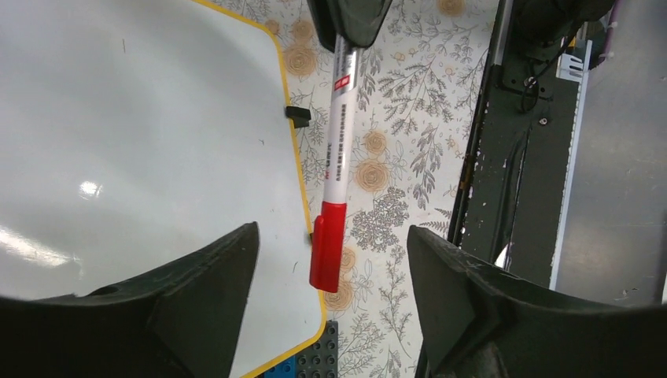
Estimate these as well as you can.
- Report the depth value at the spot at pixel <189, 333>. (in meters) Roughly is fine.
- Maybe 0.08 meters.
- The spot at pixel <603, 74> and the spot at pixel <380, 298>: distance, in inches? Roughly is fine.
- I get 17 inches.
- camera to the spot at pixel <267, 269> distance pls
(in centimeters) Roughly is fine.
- Roughly 32 centimeters from the viewpoint.
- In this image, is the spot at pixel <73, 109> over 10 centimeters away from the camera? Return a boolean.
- true
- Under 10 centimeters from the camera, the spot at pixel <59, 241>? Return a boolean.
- false
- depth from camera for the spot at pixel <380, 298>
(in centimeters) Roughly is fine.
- The spot at pixel <380, 298> sits about 40 centimeters away.
